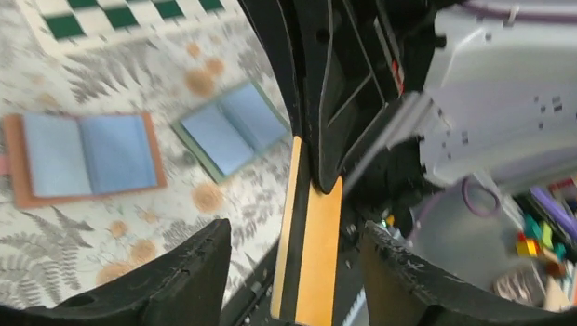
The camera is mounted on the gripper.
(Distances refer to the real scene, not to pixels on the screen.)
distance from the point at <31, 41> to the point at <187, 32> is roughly 20.2cm
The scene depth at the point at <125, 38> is 54.8cm.
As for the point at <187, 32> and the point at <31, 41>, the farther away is the point at <187, 32>.
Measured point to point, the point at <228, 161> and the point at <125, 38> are 21.6cm apart.
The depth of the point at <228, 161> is 55.0cm.
